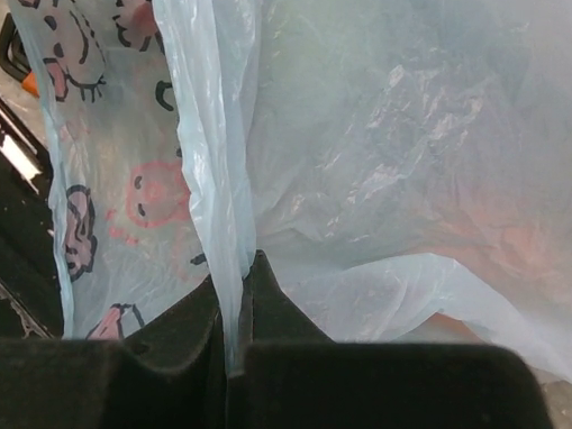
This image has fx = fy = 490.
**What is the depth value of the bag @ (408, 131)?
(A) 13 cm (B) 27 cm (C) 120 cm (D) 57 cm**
(B)

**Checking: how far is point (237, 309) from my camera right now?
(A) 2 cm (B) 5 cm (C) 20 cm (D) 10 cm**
(D)

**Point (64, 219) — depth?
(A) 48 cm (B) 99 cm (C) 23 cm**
(C)

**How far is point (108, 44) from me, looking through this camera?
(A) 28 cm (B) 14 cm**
(A)

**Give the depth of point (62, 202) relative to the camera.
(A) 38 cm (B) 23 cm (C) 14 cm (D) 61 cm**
(B)

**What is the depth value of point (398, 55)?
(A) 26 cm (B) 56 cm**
(A)

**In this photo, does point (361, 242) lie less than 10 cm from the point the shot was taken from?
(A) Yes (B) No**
(B)

